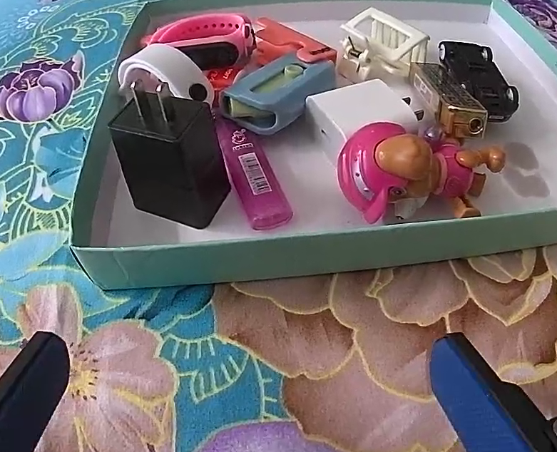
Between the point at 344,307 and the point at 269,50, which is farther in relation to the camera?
the point at 269,50

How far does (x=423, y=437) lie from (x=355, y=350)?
4.3cm

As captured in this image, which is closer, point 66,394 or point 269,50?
point 66,394

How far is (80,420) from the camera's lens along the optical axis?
0.14 metres

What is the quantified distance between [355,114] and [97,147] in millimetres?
126

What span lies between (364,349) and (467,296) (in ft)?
0.17

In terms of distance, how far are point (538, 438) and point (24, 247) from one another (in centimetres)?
21.5

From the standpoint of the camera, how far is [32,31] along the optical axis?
331 millimetres

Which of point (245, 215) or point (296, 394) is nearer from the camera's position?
point (296, 394)

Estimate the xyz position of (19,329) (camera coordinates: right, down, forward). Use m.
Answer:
(-0.111, 0.046, 0.161)

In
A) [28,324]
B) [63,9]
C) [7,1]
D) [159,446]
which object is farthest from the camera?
[7,1]

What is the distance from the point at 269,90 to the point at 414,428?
17.2 cm

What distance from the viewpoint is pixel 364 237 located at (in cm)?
16.0

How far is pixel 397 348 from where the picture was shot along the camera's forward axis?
15.9cm

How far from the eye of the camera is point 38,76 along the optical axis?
0.29 metres

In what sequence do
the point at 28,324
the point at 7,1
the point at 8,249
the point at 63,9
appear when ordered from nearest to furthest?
the point at 28,324 → the point at 8,249 → the point at 63,9 → the point at 7,1

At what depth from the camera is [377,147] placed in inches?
6.46

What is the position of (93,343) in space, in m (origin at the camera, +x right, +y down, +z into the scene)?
(-0.074, 0.048, 0.160)

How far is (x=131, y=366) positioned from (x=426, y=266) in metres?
0.13

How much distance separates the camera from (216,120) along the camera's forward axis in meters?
0.23

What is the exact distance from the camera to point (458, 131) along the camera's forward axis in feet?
0.64

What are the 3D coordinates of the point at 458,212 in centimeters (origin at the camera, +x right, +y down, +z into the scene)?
(7.6, -0.5, 17.4)

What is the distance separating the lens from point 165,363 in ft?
0.51
